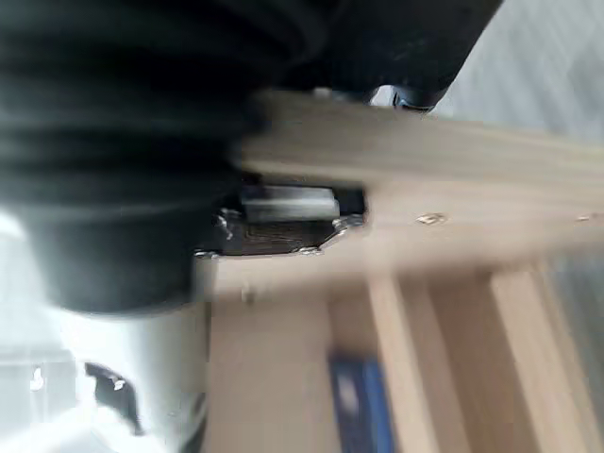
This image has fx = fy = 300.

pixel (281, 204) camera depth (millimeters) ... 68
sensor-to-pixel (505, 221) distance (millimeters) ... 133
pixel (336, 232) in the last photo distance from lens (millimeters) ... 84
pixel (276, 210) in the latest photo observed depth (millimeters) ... 67
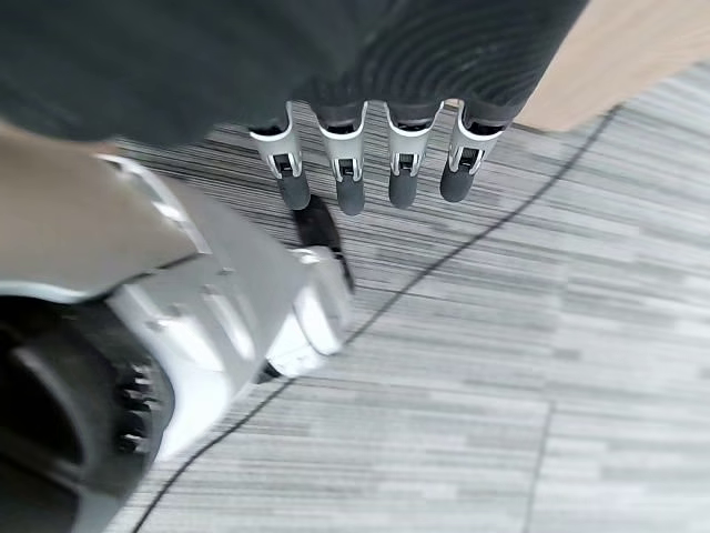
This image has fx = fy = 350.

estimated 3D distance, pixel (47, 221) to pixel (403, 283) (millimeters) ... 556
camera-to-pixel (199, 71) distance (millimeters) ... 51
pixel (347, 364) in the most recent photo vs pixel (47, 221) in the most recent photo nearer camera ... pixel (47, 221) in the most recent photo
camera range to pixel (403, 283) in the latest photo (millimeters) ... 633
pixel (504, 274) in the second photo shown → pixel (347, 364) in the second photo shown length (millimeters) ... 339
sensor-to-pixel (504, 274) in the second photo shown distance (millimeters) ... 657
